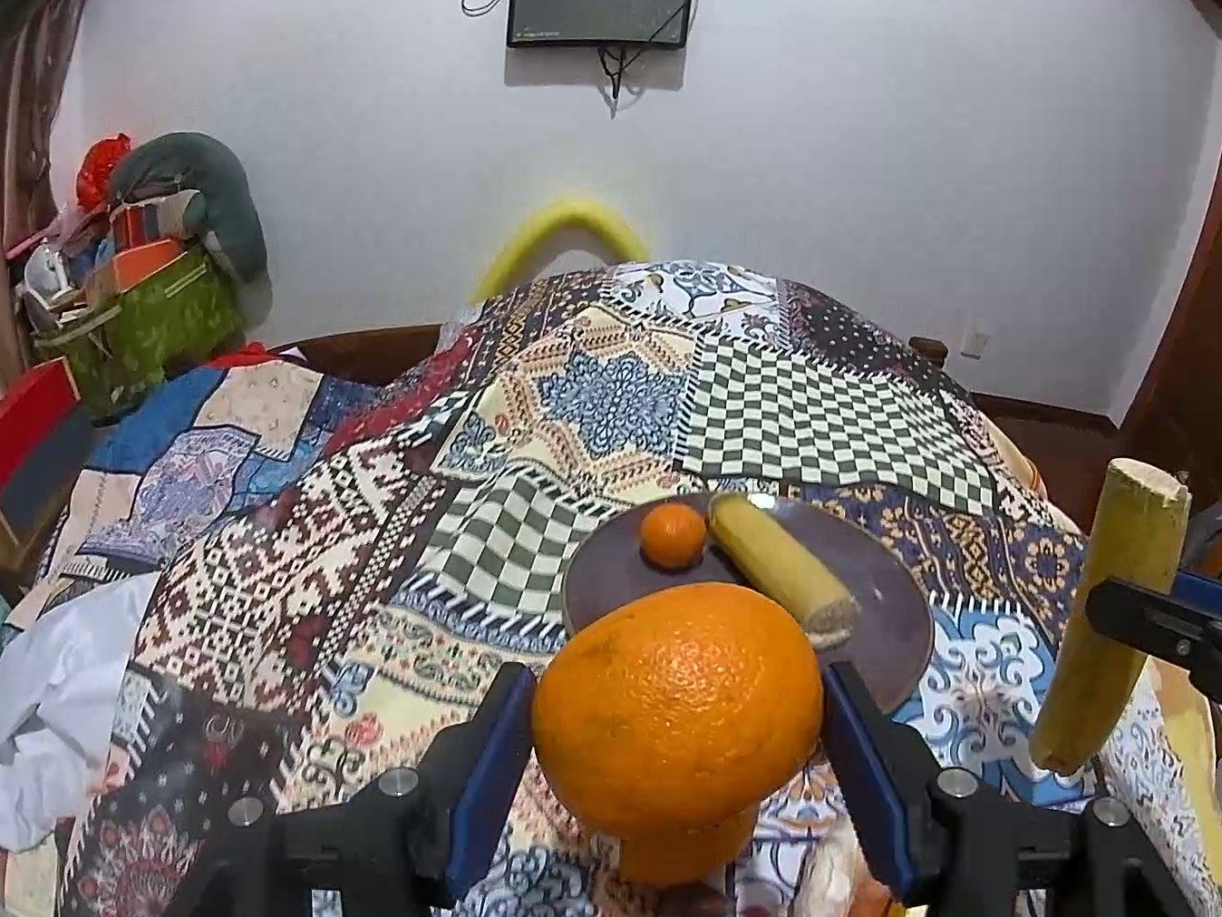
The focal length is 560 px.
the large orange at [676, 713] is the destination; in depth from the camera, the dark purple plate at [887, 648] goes closer
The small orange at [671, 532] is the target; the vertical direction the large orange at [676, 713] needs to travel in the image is up.
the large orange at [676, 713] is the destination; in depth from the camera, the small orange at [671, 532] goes closer
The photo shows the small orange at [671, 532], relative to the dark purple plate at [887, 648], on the left.
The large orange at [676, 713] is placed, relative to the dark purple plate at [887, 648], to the left in this shot.
